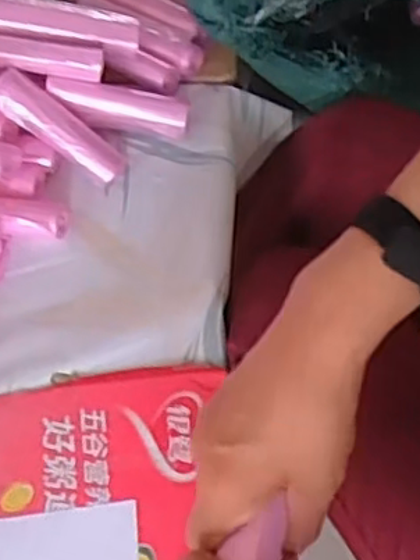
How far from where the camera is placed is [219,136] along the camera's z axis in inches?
26.27

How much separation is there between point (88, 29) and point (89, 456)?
0.336 meters

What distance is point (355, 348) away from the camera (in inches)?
14.34

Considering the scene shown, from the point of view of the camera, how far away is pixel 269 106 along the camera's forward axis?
69.6cm

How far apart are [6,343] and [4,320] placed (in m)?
0.019

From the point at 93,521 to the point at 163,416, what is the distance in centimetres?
8.0

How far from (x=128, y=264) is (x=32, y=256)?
77 mm

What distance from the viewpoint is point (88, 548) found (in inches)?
21.19

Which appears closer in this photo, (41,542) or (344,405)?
(344,405)

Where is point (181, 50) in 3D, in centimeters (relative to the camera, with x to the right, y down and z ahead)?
(-2.5, -19.9, 67.3)

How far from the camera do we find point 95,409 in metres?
0.574

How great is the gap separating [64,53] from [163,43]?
0.095 m

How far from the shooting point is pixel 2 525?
547 millimetres

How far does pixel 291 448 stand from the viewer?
0.380m

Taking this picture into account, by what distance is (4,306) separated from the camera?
0.618 meters

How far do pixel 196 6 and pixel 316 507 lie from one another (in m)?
0.446

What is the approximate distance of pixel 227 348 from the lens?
0.575 m

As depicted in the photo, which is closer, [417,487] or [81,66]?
[417,487]

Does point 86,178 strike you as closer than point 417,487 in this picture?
No

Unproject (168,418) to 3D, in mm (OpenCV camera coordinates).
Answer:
(-28, 95, 563)

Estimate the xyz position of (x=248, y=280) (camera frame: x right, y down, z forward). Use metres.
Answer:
(0.029, 0.000, 0.605)

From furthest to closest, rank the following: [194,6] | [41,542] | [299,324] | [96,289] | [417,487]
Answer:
1. [194,6]
2. [96,289]
3. [41,542]
4. [417,487]
5. [299,324]

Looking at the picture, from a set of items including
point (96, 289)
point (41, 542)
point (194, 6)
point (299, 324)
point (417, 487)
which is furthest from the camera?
point (194, 6)
